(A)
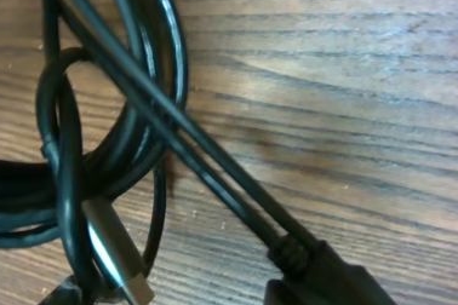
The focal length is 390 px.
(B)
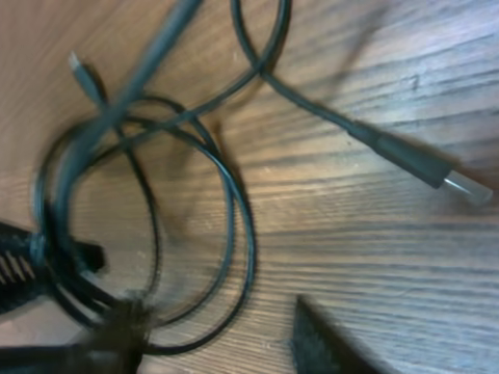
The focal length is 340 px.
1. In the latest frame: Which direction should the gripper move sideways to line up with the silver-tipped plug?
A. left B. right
B.
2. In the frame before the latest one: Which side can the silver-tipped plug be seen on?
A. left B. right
A.
